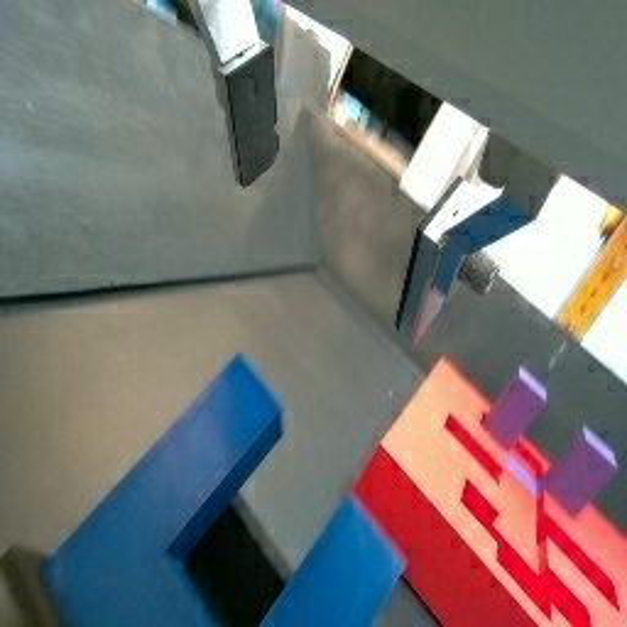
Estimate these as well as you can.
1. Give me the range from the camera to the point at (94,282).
Estimated at 0.297 meters.
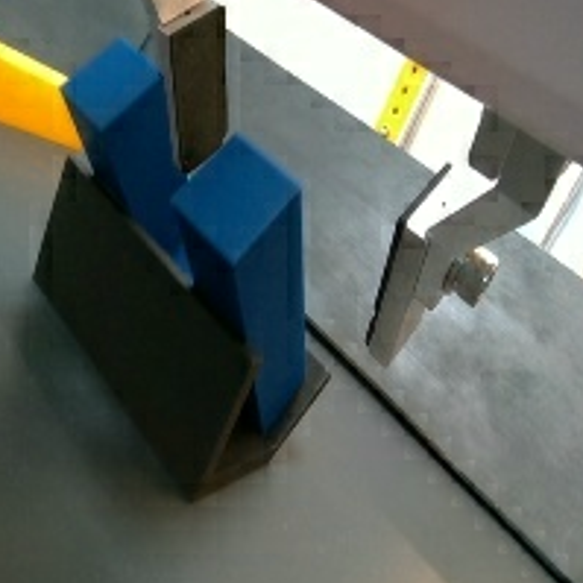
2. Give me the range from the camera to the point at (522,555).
Estimated at 0.312 meters.
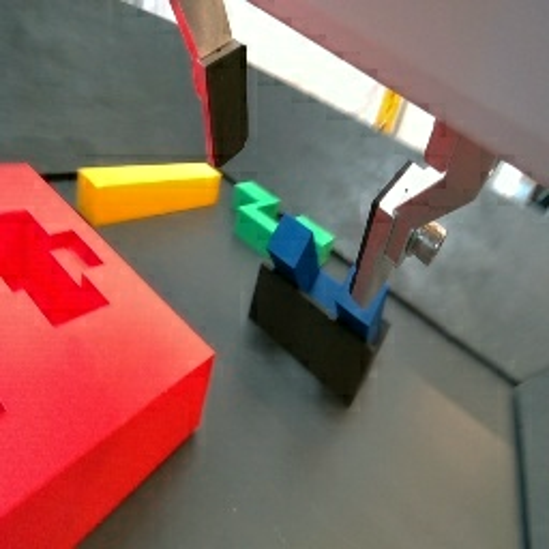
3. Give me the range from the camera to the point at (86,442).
Estimated at 0.142 meters.
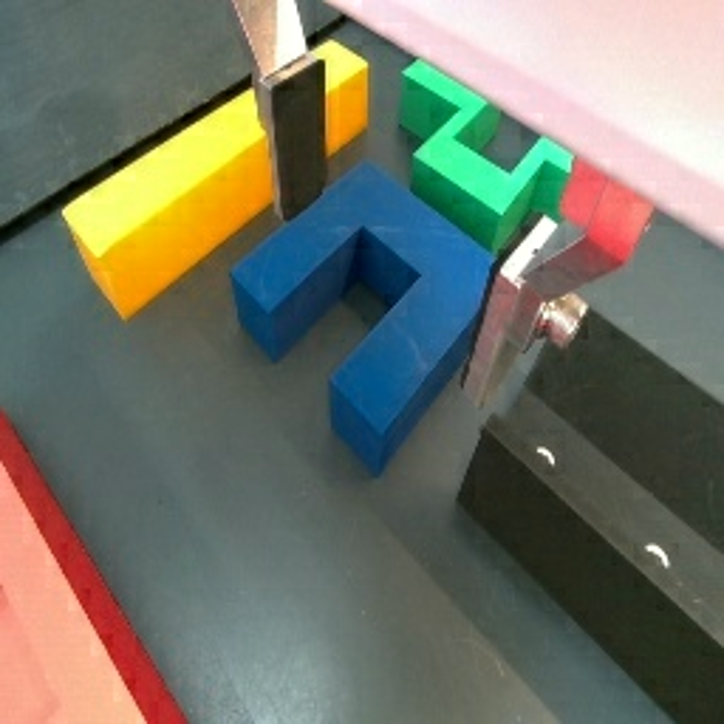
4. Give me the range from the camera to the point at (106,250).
Estimated at 0.213 meters.
